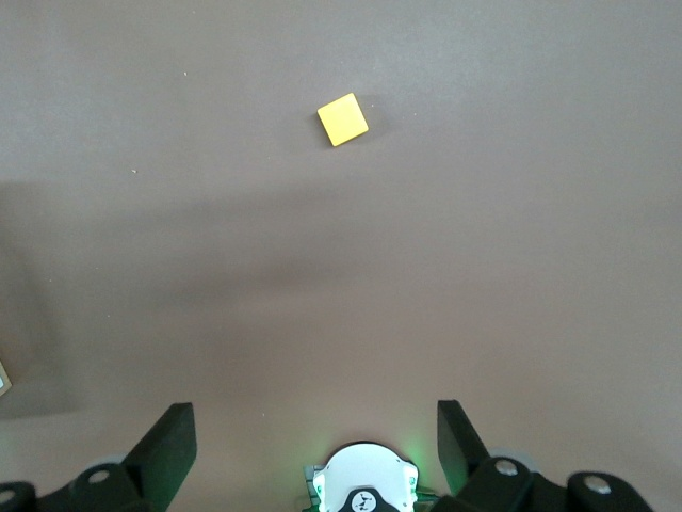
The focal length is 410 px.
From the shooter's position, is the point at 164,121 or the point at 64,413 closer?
the point at 164,121

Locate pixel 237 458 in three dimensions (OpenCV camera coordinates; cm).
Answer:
(-19.2, 36.1, 73.8)

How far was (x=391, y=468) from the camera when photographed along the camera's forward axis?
703mm

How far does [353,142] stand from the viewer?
57.1cm

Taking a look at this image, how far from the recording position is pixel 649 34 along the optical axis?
0.53 m

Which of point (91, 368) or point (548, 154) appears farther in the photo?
point (91, 368)

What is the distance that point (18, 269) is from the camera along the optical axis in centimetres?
63.1

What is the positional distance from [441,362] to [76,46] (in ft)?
2.28

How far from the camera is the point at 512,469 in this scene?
102 mm

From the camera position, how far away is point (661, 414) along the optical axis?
702 mm

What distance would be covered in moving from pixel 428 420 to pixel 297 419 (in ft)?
0.74

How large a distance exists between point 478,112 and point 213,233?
0.41m

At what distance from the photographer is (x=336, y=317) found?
652 millimetres

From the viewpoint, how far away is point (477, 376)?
26.85 inches

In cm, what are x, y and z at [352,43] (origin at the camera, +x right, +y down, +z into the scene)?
(1.1, -27.9, 53.3)

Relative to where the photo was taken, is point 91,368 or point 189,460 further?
point 91,368

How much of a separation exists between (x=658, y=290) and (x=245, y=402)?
27.05 inches
